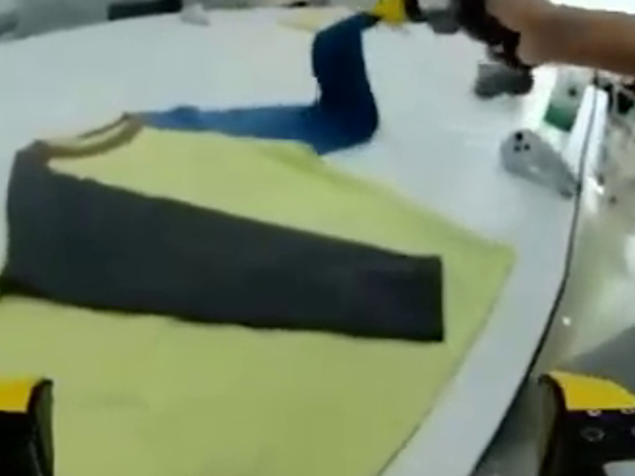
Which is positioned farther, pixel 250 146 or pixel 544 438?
pixel 250 146

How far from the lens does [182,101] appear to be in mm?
522

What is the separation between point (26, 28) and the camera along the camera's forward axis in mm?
1388

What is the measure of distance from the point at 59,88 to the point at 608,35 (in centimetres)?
71.0

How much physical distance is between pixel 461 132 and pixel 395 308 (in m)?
0.408

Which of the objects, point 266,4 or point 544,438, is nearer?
point 544,438

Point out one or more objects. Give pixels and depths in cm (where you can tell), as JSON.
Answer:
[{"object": "blue sleeve", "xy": [345, 97]}, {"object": "dark grey sleeve", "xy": [219, 269], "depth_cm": 28.4}]

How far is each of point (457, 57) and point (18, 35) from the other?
1.906 m

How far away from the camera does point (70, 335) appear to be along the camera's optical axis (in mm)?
215

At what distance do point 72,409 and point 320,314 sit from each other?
0.541ft

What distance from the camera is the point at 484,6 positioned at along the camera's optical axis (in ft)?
1.050

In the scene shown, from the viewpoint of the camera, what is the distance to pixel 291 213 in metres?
0.354

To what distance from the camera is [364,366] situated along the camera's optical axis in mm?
243

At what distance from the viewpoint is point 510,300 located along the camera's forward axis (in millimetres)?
309

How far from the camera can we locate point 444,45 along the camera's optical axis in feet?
4.145

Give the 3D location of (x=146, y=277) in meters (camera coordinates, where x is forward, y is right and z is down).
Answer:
(0.264, -0.116, 0.029)

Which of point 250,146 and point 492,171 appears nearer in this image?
point 250,146

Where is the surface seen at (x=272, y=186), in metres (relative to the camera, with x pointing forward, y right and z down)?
(0.382, -0.042, -0.048)
